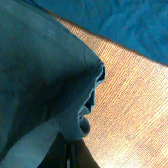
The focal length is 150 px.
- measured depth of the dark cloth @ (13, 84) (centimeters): 28
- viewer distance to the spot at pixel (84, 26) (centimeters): 21
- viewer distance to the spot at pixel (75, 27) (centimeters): 22
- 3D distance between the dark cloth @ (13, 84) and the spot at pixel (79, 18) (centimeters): 17
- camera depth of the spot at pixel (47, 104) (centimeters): 26
